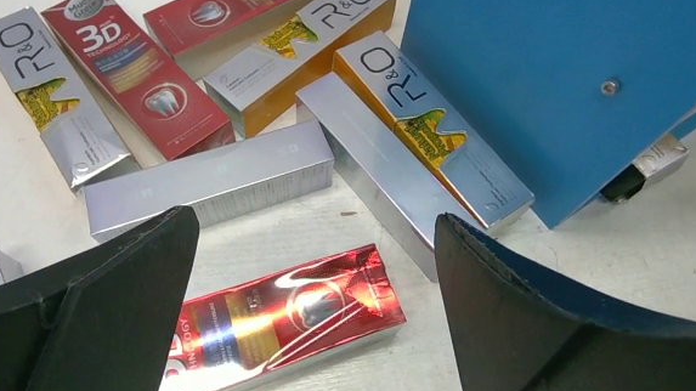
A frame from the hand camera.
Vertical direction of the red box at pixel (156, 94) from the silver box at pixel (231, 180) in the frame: up
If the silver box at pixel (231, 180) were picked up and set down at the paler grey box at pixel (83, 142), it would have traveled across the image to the left.
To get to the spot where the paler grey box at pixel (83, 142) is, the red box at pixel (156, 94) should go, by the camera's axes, 4 cm to the left, 4 cm down and 3 cm back.
